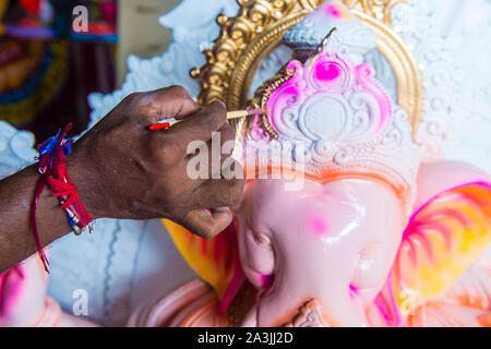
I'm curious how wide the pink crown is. 5 in.
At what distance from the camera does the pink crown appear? 21 in.
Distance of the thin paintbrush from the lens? 20 in.
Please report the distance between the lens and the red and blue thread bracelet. 20 in.
